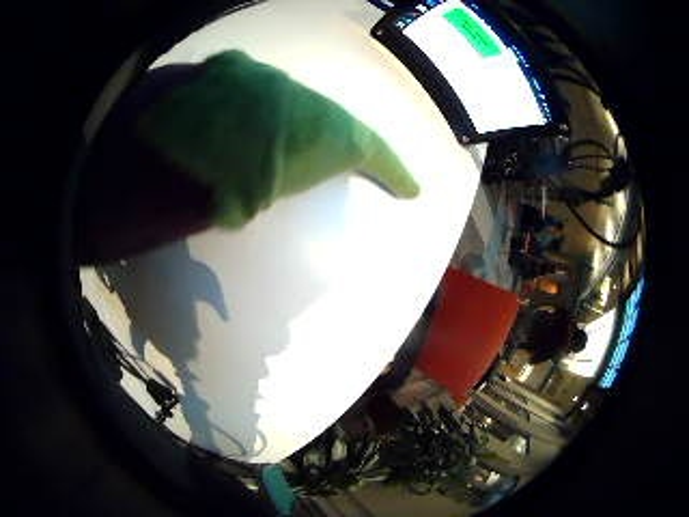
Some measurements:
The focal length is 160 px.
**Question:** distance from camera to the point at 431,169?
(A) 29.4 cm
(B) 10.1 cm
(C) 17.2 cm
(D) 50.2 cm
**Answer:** B

